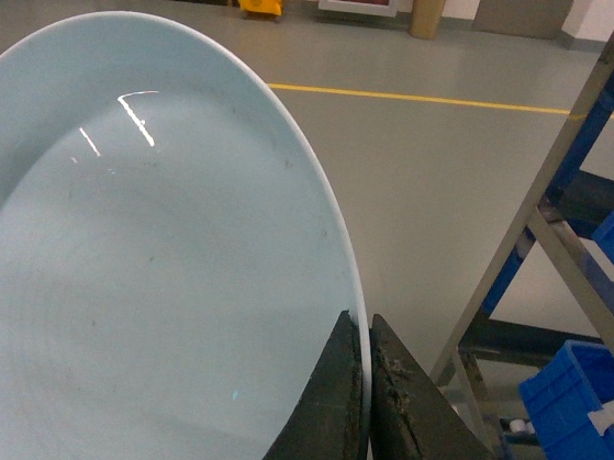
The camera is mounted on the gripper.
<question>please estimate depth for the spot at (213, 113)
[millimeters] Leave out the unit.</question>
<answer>121</answer>
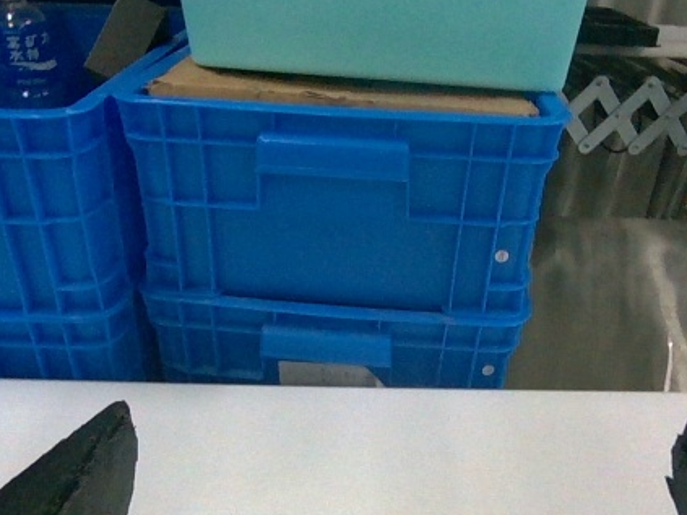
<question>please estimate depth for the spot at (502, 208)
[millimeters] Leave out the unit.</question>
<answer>473</answer>
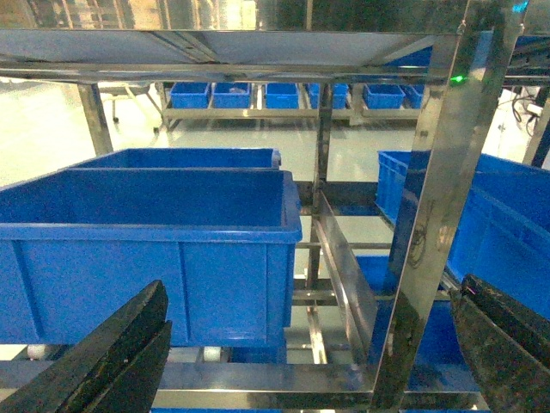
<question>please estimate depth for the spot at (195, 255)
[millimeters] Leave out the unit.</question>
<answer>400</answer>
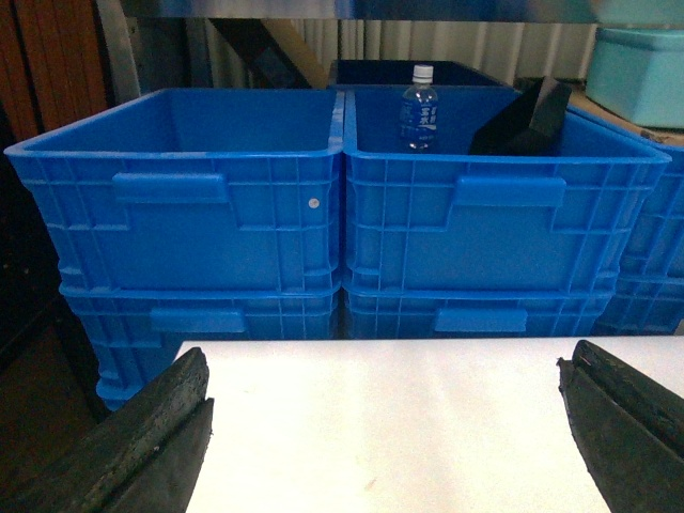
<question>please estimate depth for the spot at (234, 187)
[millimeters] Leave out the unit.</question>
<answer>404</answer>
